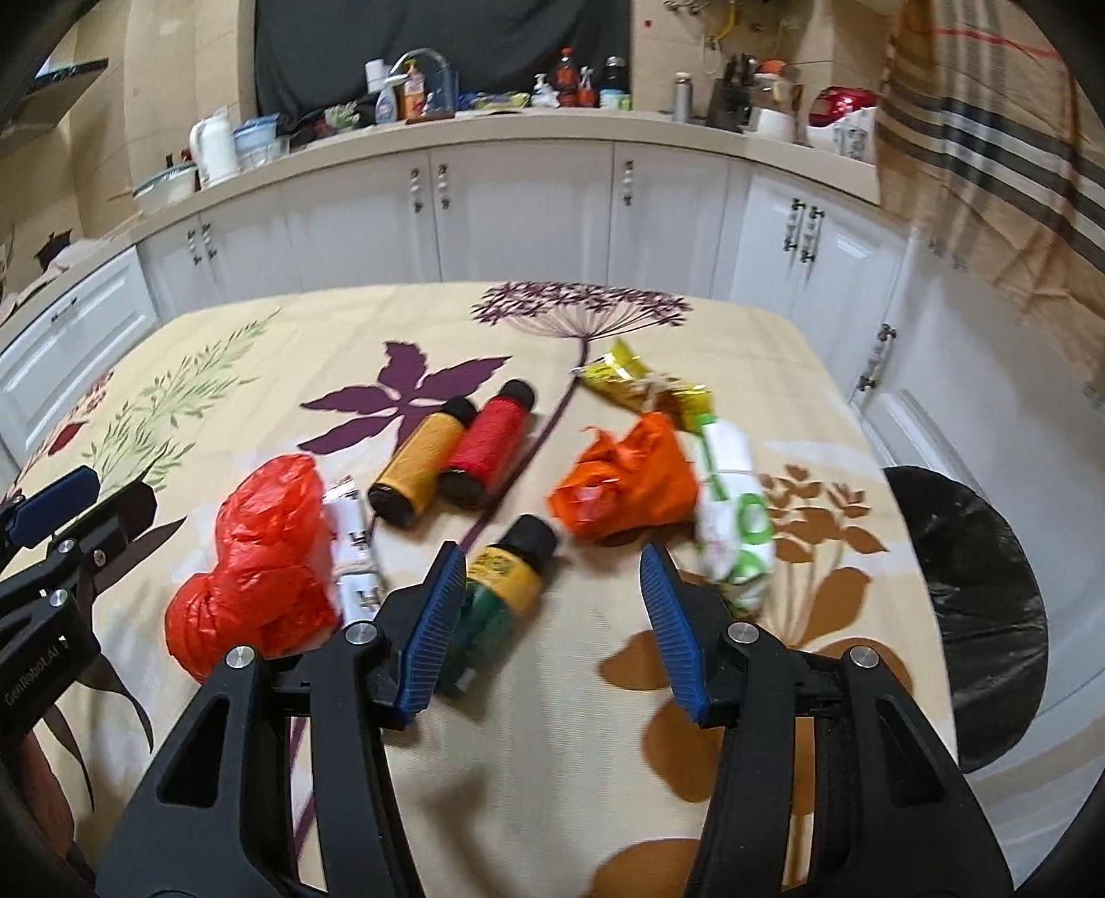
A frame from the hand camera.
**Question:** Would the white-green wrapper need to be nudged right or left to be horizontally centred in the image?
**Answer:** left

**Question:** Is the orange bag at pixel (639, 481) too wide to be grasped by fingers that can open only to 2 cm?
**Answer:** yes

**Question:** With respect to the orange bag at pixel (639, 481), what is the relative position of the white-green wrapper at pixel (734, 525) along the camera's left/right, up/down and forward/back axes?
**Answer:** right 3.0 cm / down 1.4 cm / back 1.7 cm

